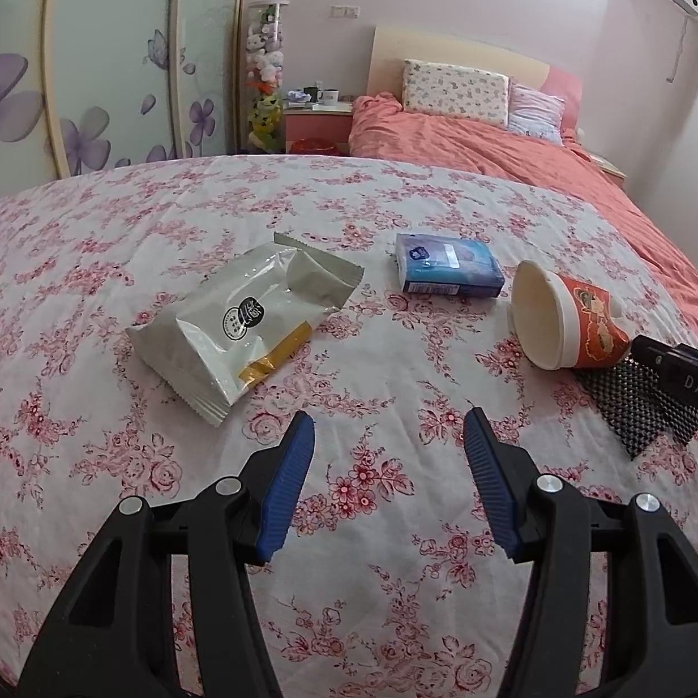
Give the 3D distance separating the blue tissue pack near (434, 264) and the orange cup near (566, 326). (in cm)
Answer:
9.8cm
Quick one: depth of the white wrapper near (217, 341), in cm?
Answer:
15.9cm
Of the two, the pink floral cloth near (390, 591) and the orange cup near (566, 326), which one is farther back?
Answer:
The orange cup
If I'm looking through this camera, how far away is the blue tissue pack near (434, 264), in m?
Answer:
0.235m
